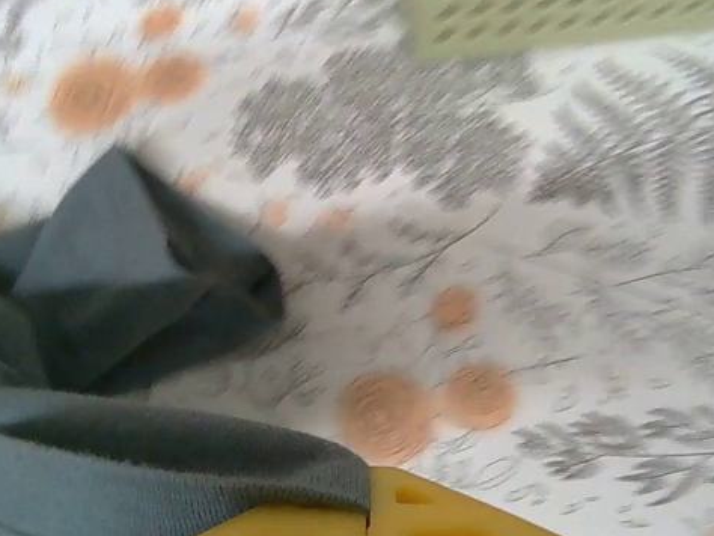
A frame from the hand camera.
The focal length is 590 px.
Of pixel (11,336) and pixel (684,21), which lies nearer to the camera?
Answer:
pixel (11,336)
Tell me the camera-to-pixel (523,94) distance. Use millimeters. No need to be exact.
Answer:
about 292 mm
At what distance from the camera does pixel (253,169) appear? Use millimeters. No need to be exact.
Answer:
about 284 mm
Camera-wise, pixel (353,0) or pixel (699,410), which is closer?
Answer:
pixel (699,410)
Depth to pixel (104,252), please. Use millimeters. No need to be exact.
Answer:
about 252 mm
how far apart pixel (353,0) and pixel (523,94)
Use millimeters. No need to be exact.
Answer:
about 106 mm
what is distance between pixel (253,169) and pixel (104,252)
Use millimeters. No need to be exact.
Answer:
about 78 mm
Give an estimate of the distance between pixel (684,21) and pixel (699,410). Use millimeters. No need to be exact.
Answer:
about 189 mm
